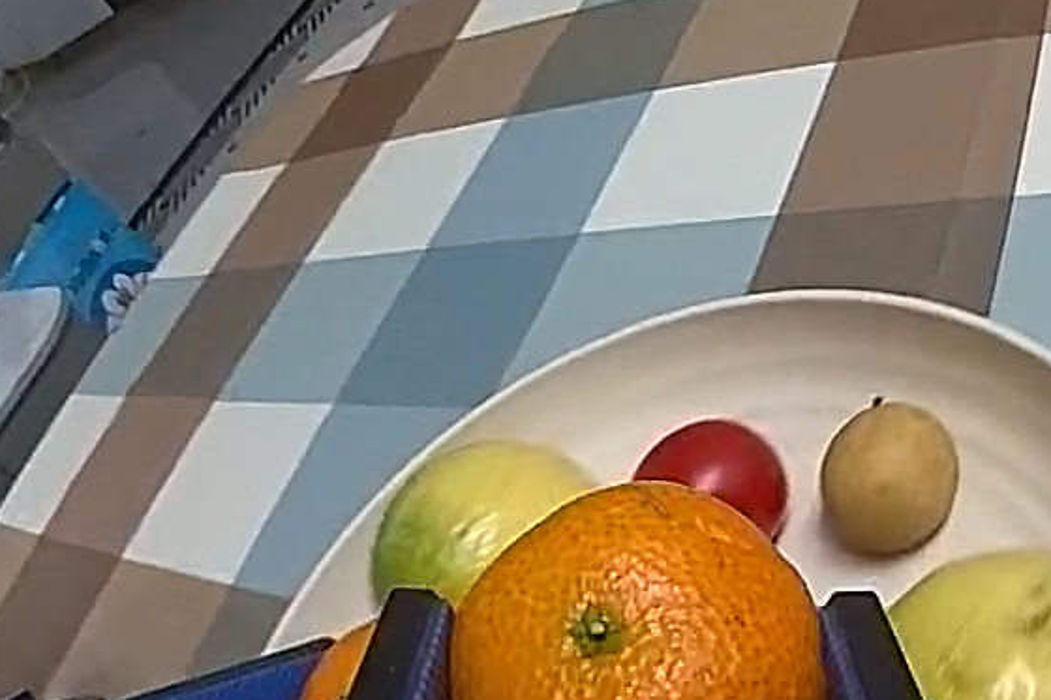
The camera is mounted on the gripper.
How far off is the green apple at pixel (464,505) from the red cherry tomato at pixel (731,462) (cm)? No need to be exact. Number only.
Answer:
5
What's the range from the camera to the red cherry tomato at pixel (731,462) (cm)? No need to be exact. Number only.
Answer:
22
